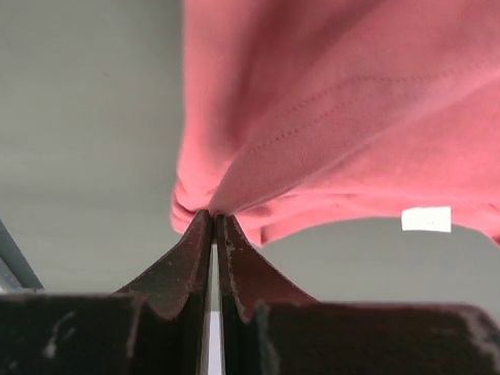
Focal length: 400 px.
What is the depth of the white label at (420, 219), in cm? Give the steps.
True span: about 2.7 cm
Endpoints: (401, 219), (451, 219)
Span in pixels = 451 - 401 = 50 px
Distance = focal length * true span / span in pixels = 400 * 2.7 / 50 = 21.6 cm
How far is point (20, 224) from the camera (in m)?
0.26
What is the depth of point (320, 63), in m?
0.14
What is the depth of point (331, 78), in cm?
13.7
